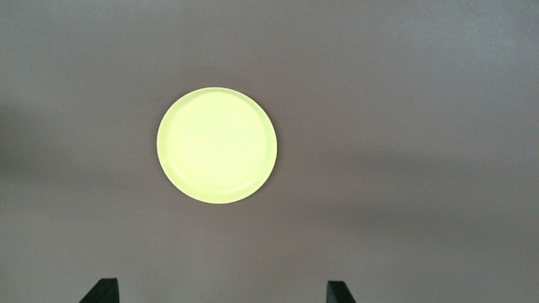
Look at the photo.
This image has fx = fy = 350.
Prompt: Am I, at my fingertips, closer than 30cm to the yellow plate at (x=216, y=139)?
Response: No

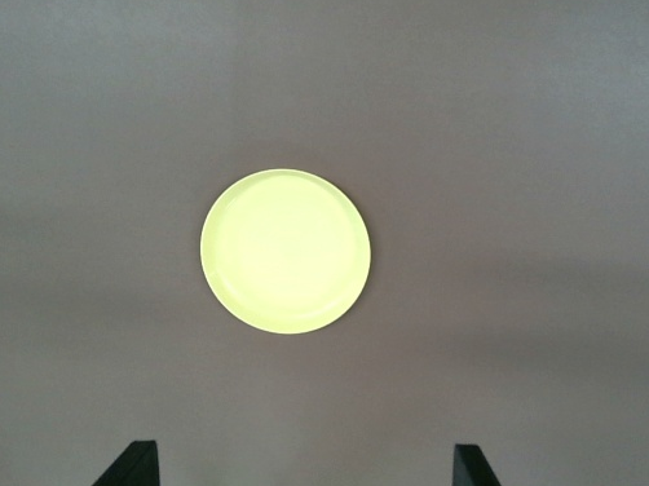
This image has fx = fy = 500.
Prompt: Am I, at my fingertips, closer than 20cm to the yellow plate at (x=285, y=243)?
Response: No

